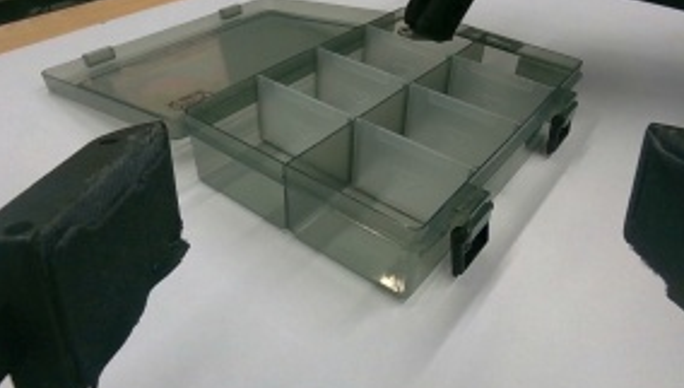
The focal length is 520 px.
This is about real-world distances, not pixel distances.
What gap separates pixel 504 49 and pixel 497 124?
101 mm

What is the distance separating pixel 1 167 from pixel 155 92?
0.307 ft

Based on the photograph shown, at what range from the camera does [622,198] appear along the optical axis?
27.3 cm

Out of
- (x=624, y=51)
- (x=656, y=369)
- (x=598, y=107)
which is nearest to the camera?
(x=656, y=369)

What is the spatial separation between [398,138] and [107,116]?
0.18 meters

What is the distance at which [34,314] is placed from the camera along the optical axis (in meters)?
0.07

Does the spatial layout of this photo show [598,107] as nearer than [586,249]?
No

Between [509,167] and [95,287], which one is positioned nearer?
[95,287]

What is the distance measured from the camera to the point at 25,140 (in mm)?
292

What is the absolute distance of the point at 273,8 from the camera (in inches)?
17.40

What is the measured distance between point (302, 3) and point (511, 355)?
0.35 m

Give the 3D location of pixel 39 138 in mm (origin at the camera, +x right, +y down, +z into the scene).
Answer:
(-166, -31, 294)

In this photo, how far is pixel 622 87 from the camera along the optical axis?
375 mm

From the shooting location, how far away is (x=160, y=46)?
378 millimetres

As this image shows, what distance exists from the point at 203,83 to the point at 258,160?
0.14 m

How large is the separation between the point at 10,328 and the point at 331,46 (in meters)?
0.27

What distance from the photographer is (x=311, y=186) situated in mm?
208

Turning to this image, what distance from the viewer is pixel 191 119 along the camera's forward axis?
0.24m

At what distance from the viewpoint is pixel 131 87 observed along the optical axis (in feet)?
1.09

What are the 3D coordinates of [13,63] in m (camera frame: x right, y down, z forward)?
(-0.222, -0.088, 0.358)

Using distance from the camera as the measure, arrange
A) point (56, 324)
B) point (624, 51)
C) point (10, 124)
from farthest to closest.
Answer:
point (624, 51) > point (10, 124) > point (56, 324)

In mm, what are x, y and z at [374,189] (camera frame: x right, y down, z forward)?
(17, -3, 260)

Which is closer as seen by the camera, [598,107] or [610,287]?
[610,287]
